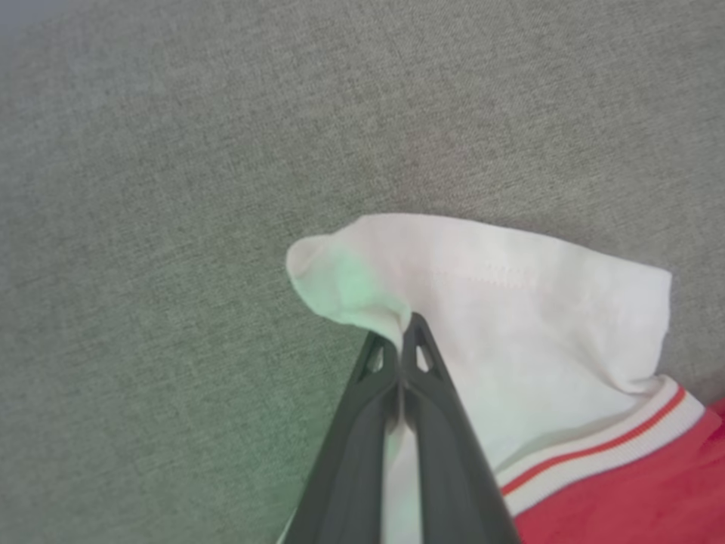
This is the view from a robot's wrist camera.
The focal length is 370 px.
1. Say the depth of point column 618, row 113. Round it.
Roughly 5in.
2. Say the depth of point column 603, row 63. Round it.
Roughly 5in.
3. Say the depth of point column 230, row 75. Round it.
Roughly 5in.
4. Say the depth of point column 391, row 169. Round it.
Roughly 5in.
